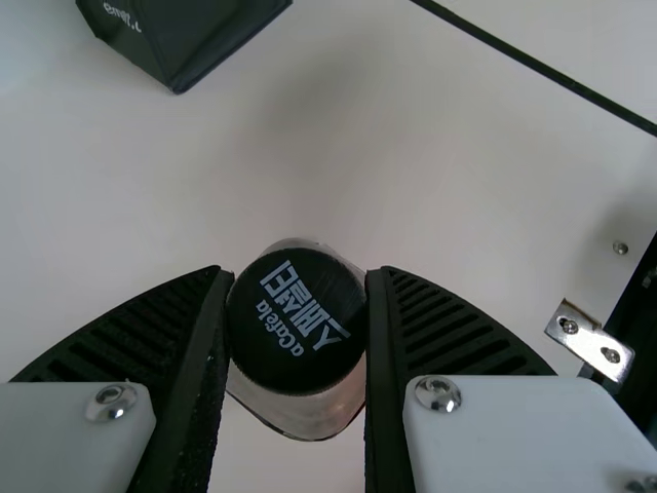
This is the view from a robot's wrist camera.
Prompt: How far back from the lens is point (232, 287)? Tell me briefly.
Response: The depth is 0.113 metres.

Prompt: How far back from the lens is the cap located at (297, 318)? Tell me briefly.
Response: The depth is 0.107 metres.

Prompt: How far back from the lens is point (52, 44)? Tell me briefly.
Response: The depth is 0.423 metres.

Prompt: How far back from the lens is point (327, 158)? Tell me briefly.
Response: The depth is 0.399 metres.

